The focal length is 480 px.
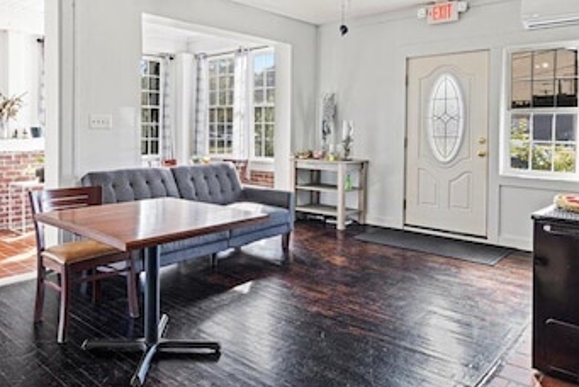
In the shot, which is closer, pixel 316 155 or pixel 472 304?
pixel 472 304

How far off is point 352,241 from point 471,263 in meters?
1.22

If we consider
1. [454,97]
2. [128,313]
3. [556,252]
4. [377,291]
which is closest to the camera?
[556,252]

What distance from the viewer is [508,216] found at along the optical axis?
17.4 feet

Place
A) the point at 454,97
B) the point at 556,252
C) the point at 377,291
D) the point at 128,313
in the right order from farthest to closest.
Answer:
the point at 454,97 → the point at 377,291 → the point at 128,313 → the point at 556,252

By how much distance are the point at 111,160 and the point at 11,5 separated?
2.81 metres

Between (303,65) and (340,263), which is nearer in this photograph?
(340,263)

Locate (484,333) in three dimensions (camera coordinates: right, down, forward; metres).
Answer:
(1.18, 0.84, 3.23)

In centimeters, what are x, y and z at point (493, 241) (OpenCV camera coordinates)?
(214, 47, 544)

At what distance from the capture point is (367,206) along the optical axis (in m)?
6.33

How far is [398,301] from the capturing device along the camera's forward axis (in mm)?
3711

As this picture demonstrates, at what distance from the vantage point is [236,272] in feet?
13.9

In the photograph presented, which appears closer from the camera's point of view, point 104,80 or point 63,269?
point 63,269

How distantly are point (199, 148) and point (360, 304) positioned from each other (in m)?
4.57

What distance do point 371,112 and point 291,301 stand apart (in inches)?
129

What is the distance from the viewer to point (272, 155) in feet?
22.7

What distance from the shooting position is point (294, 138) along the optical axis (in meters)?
6.36

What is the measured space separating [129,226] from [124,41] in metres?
2.39

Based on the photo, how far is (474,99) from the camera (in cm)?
536

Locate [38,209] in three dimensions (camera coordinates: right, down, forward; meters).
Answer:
(-1.61, 0.10, 2.94)

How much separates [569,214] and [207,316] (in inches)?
86.0

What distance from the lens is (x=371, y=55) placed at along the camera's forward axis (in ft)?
19.8

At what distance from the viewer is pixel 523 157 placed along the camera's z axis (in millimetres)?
5216
